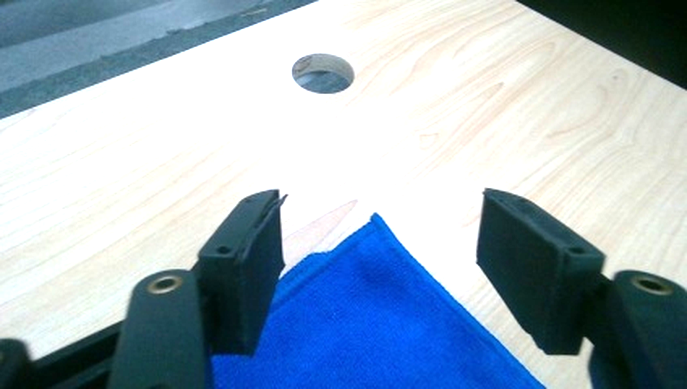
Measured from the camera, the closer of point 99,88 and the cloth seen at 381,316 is the cloth seen at 381,316.
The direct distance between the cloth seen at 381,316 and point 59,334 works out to 149 millimeters.
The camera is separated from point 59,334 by 158 millimeters.
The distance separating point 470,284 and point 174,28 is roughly 1384 millimeters.
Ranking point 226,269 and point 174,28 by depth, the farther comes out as point 174,28.
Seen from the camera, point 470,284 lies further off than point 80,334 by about 32 millimeters.
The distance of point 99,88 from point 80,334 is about 170 millimeters.
